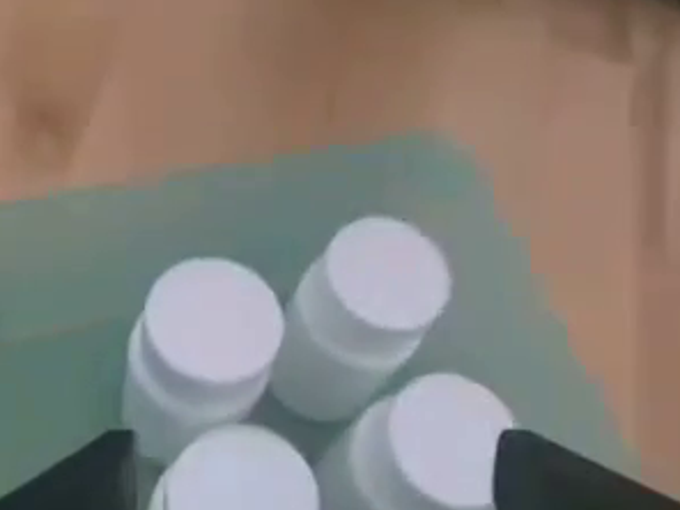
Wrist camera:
### Suppose the bottle seen at 371,297 is pushed on its left side, camera view. Does it slide toward the round white cap seen at 240,478?
no

### Hauling the round white cap seen at 240,478 over to the bottle seen at 371,297, which side of the round white cap seen at 240,478 is the trailing side, left or right?
left

